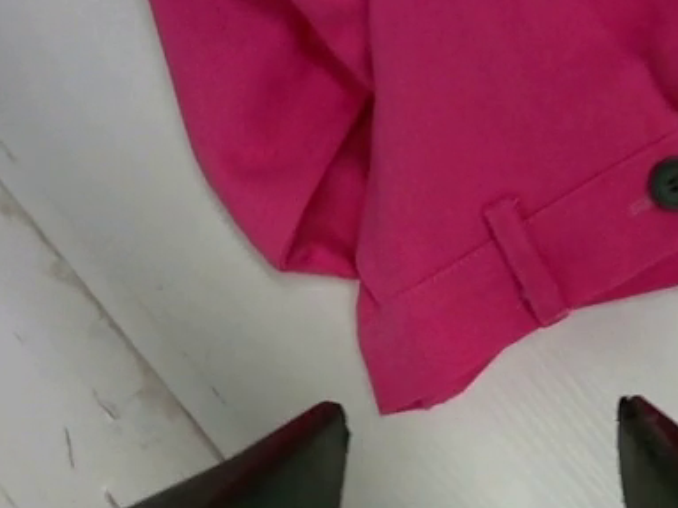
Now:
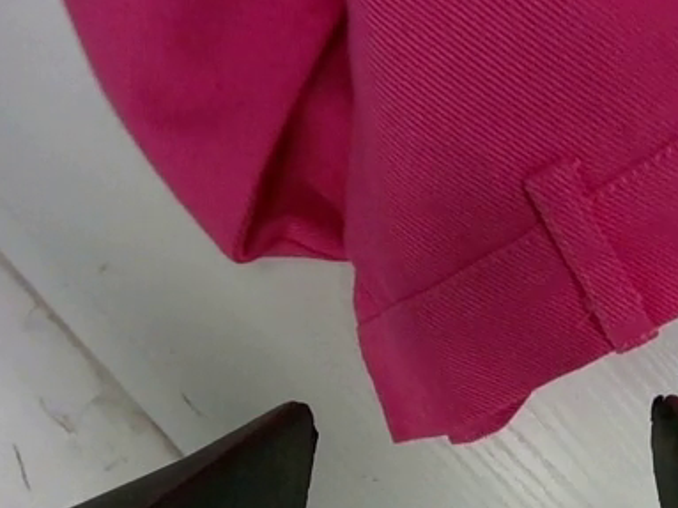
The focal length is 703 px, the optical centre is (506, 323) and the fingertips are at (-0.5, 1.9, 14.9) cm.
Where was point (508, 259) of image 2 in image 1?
[471, 263]
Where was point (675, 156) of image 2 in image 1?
[577, 199]
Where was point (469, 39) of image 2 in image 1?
[450, 124]
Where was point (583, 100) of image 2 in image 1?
[520, 161]
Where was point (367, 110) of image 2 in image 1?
[381, 167]
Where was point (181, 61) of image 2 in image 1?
[253, 138]
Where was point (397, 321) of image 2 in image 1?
[392, 311]
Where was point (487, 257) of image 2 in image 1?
[457, 262]
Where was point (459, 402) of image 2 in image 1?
[433, 372]
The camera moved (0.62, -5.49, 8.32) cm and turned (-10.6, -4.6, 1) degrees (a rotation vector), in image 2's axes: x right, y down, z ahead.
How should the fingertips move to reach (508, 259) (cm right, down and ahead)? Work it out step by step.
Same point in image 1: (471, 263)
Lens distortion: small
Without the rotation = (471, 263) rotated by (10.6, 4.6, -1) degrees = (525, 129)
Disparity in y = 129 - 259 = -130 px
Pixels from centre = 129 - 323 = -194 px
Depth = (focal length * move down - pixels from centre * move ahead) / disparity = (703 * (-5.49) - (-194) * 8.32) / (-130) = (-3859.47 - (-1614.08)) / (-130) = -2245.39 / (-130) = 17.3 cm
Right of the camera = (x - centre x) * depth / focal length = (508 - 506) * 17.3 / 703 = 0.0 cm
Down from the camera = (y - centre y) * depth / focal length = (259 - 323) * 17.3 / 703 = -1.6 cm
From the fingertips = (right, down, depth) - fingertips = (0.0, -1.6, 17.3) - (-0.5, 1.9, 14.9) = (0.5, -3.5, 2.4) cm
If I closed now, would that point be between the fingertips? no
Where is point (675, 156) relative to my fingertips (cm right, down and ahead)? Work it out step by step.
Same point in image 1: (577, 199)
Lens distortion: small
Without the rotation = (577, 199) rotated by (10.6, 4.6, -1) degrees = (637, 54)
Disparity in y = 54 - 156 = -102 px
Pixels from centre = 54 - 323 = -269 px
Depth = (focal length * move down - pixels from centre * move ahead) / disparity = (703 * (-5.49) - (-269) * 8.32) / (-102) = (-3859.47 - (-2238.08)) / (-102) = -1621.39 / (-102) = 15.9 cm
Right of the camera = (x - centre x) * depth / focal length = (675 - 506) * 15.9 / 703 = 3.8 cm
Down from the camera = (y - centre y) * depth / focal length = (156 - 323) * 15.9 / 703 = -3.8 cm
From the fingertips = (right, down, depth) - fingertips = (3.8, -3.8, 15.9) - (-0.5, 1.9, 14.9) = (4.3, -5.7, 1.0) cm
If I closed now, would that point be between the fingertips? no
